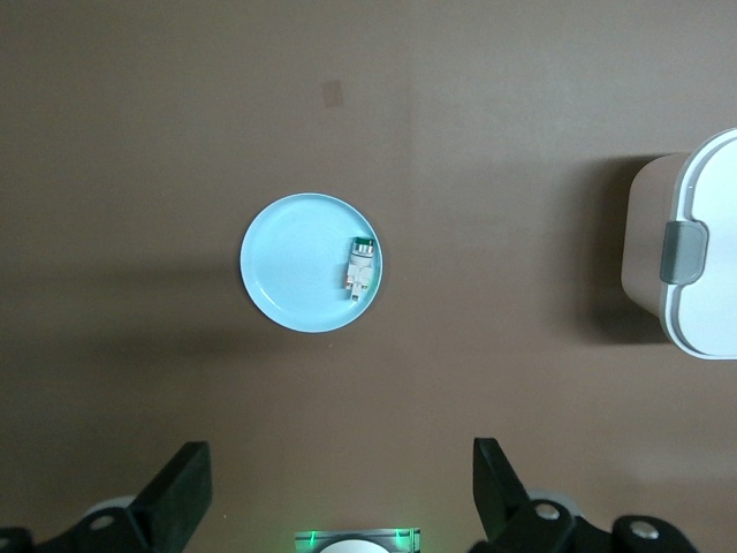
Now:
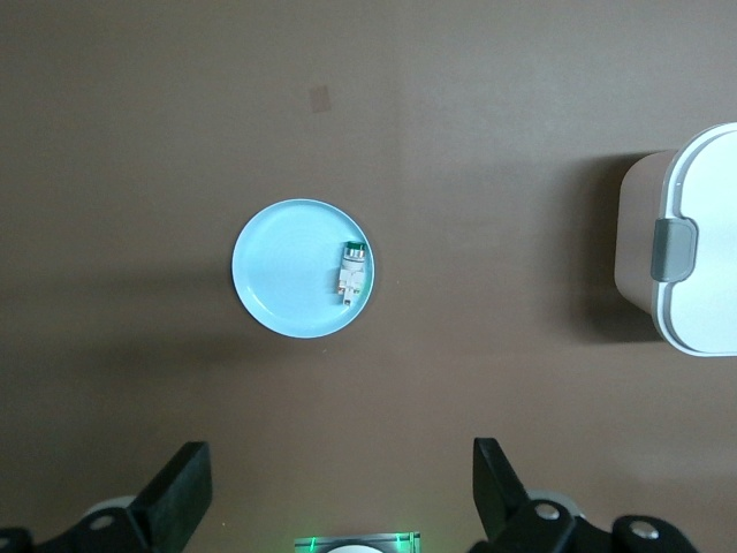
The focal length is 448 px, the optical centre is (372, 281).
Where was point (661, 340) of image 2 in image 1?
[668, 342]
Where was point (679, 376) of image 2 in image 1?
[683, 379]
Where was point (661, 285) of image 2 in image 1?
[670, 287]
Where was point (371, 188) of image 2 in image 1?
[381, 184]
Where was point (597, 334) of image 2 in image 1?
[602, 335]
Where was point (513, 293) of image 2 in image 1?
[519, 292]
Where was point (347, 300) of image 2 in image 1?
[354, 295]
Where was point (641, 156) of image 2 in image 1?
[652, 158]
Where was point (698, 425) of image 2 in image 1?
[700, 428]
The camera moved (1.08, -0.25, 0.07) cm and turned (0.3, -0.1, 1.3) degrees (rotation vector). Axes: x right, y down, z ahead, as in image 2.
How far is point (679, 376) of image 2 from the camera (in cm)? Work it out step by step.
Match in image 1: (683, 379)
Lens distortion: small
With the camera's turn undone = (683, 379) rotated by (-0.3, 0.1, -1.3) degrees = (687, 374)
Shift in x = 687 - 679 = 8 px, too small to triangulate
Depth ≈ 64.1 cm
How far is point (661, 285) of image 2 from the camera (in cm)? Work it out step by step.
Match in image 1: (670, 287)
Lens distortion: small
With the camera's turn undone = (670, 287) rotated by (-0.3, 0.1, -1.3) degrees = (671, 283)
Shift in x = 671 - 661 = 10 px
Pixels from centre = 671 - 372 = 299 px
Depth = (focal length · move right - pixels from centre · move ahead) / shift = (448 · 1.08 - 299 · 0.07) / 10 = (483.84 - 20.93) / 10 = 462.91 / 10 = 46.3 cm
